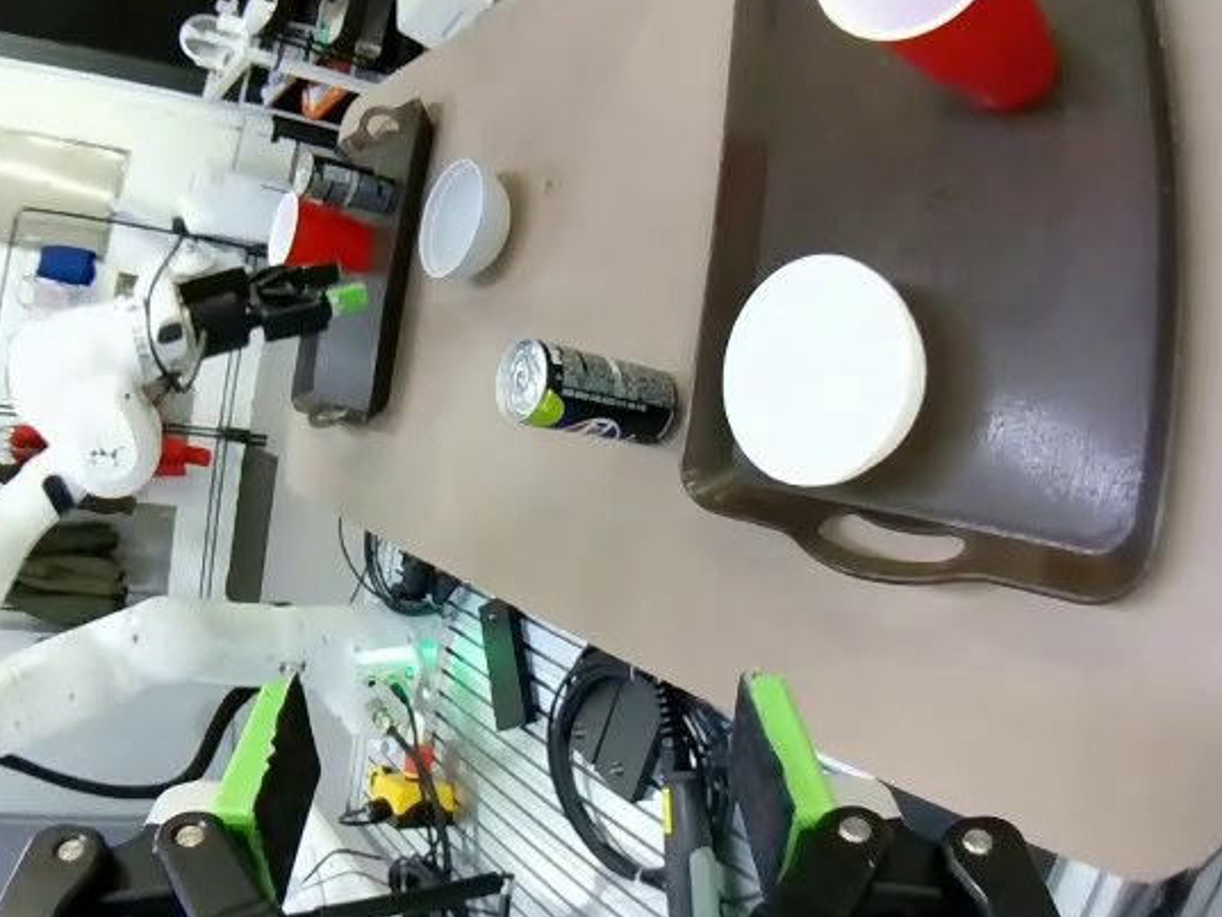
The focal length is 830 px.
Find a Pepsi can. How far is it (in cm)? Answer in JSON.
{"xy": [588, 385], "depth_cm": 49.0}
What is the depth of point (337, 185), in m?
0.900
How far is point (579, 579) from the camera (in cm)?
60.9
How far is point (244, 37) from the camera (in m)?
2.961
